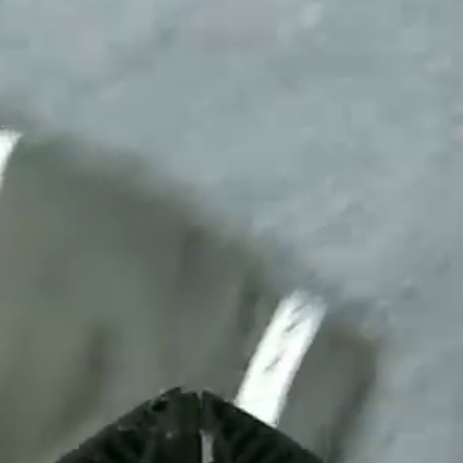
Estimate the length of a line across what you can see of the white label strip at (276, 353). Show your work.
Actual span ≈ 1.3 cm
Endpoints: (258, 345), (300, 364)
Apparent span = √((300 - 258)² + (364 - 345)²) = 46 px
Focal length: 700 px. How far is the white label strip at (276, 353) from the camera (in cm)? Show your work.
Depth = focal length · actual span / apparent span = 700 · 1.3 / 46 = 19.8 cm
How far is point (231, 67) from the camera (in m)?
0.175
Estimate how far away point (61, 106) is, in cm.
17.8
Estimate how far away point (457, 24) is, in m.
0.176
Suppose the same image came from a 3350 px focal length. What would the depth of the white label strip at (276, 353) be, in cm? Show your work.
Depth = focal length · actual span / apparent span = 3350 · 1.3 / 46 = 94.7 cm
